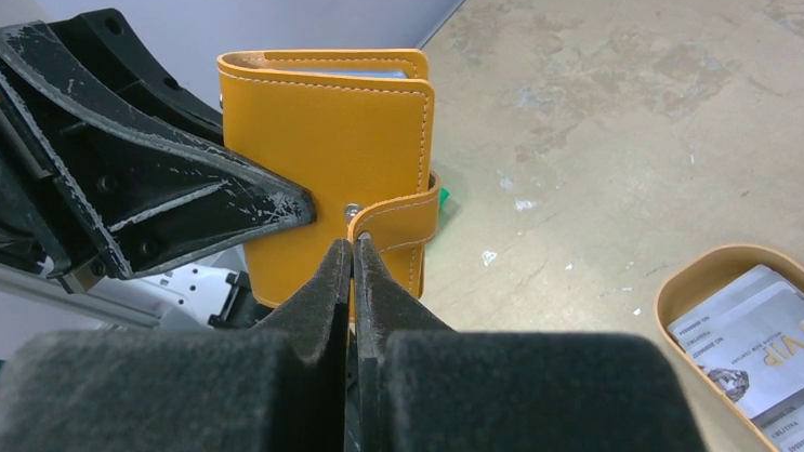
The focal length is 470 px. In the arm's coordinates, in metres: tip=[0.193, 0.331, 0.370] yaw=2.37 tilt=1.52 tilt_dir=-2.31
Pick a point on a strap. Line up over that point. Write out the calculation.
Strap: pixel (399, 216)
Where the gripper would land: (601, 421)
Gap right in the picture: about 0.012 m (as if seen from straight overhead; perspective puts the point's pixel left of the landing spot)
Gap up in the picture: about 0.014 m
Picture right, in the arm's axes = (cos(yaw), sin(yaw)) = (cos(2.37), sin(2.37)) = (-0.717, 0.697)
Picture up, in the arm's axes = (-sin(yaw), cos(yaw)) = (-0.697, -0.717)
Move = gap right * picture right + gap up * picture up = 0.012 * (-0.717, 0.697) + 0.014 * (-0.697, -0.717) = (-0.018, -0.002) m
Goal = tip + move = (0.193, 0.331) + (-0.018, -0.002) = (0.175, 0.329) m
Distance to move = sqrt((-0.018)^2 + (-0.002)^2) = 0.018 m
Already lined up (within 0.02 m)? 0.018 < 0.02, so yes
